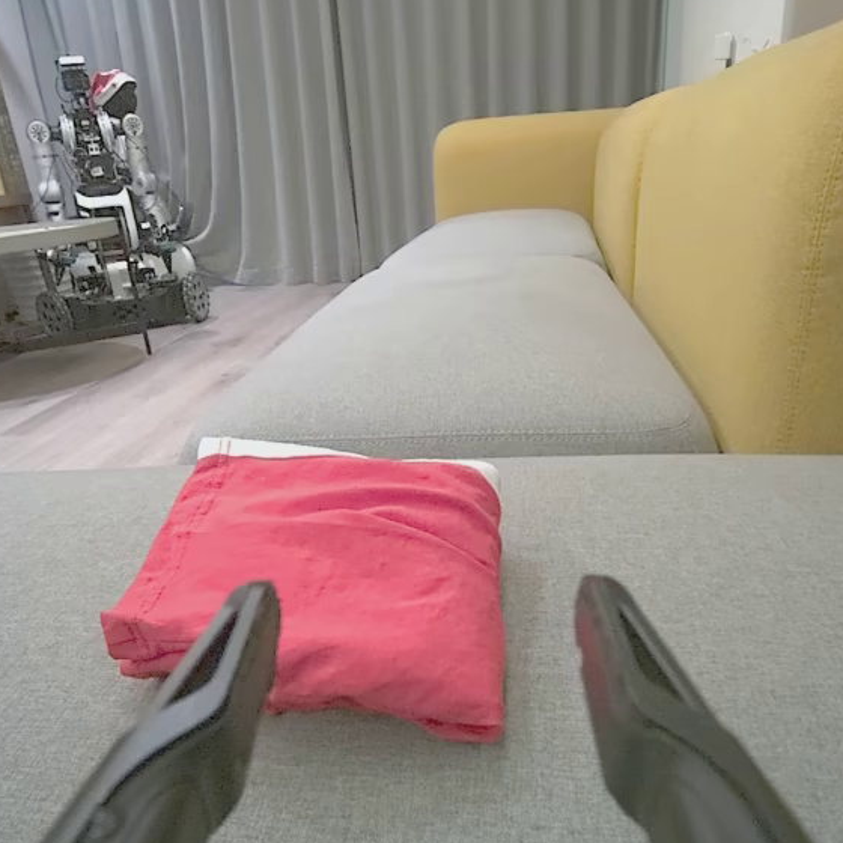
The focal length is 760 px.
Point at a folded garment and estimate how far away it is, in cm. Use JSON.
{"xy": [429, 595], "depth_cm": 28.2}
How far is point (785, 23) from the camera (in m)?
1.56
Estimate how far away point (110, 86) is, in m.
3.04
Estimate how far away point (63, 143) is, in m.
2.73
